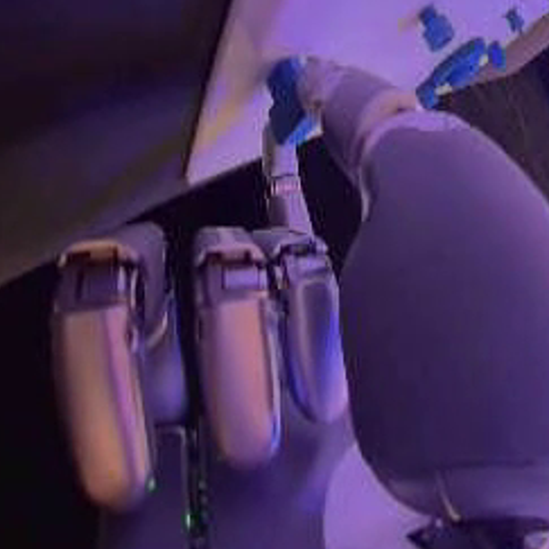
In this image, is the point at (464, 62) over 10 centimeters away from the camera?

Yes.

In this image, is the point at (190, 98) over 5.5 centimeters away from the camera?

Yes.

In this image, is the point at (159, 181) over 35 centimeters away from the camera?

No.

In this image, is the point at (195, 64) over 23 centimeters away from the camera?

No.

